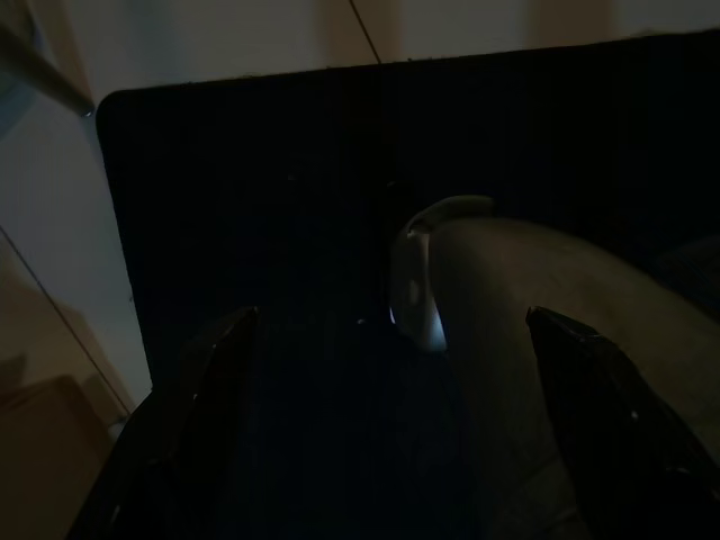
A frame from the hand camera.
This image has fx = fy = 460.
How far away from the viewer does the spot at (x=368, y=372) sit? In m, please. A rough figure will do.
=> 0.66
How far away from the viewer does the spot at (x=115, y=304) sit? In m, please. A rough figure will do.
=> 0.66
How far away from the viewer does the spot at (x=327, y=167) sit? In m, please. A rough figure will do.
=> 0.61
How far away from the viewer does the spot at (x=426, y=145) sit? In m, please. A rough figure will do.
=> 0.61
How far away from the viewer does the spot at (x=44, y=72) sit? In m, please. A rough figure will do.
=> 0.48
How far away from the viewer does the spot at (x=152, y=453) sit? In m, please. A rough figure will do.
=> 0.07
